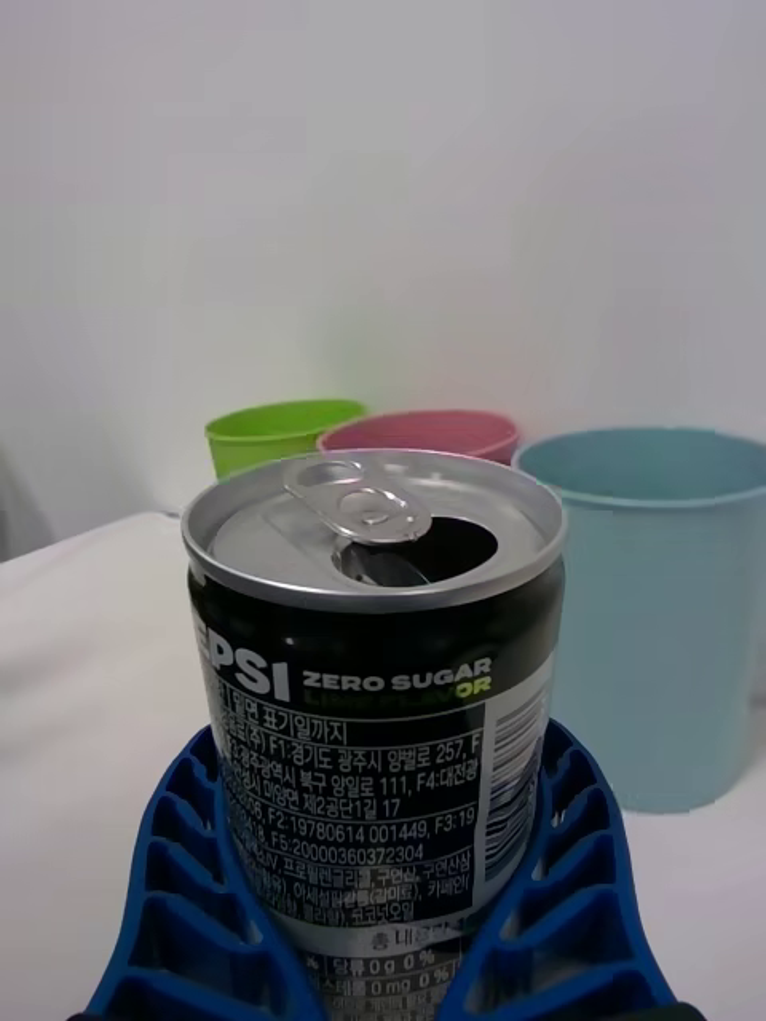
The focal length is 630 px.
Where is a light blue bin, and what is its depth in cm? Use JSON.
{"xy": [672, 607], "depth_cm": 35.5}
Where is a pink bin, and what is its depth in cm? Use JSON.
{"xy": [422, 433], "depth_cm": 58.7}
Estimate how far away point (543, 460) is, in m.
0.447
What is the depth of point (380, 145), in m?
0.537
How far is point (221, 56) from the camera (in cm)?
61.3
